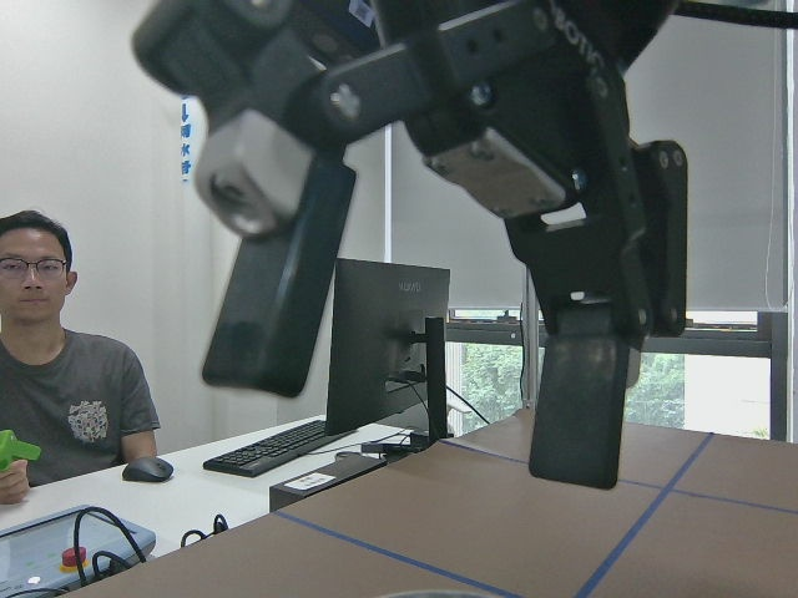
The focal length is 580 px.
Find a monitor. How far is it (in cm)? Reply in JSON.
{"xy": [389, 305], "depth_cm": 118.9}
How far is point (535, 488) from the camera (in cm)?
84.0
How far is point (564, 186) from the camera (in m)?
0.148
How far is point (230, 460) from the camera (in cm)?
128.8
